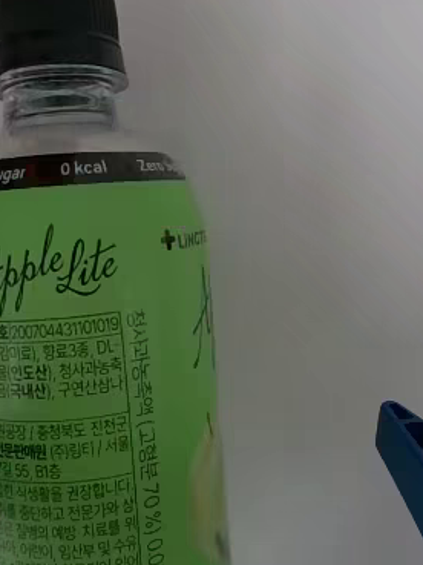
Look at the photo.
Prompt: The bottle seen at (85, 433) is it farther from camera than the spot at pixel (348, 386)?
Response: No

